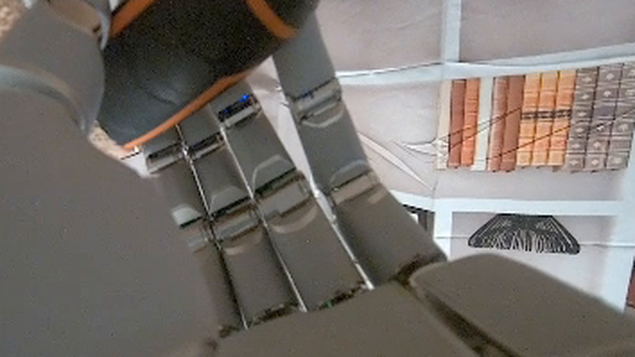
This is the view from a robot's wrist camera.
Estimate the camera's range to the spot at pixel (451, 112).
55.7 cm
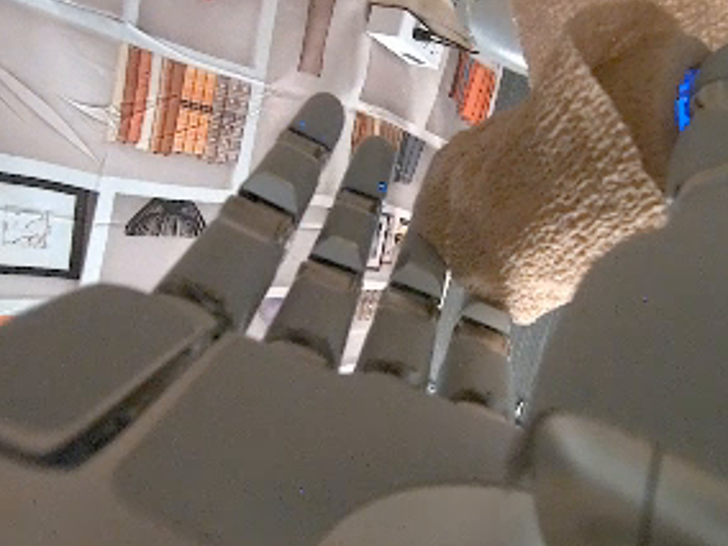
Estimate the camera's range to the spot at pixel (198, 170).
77.1 cm
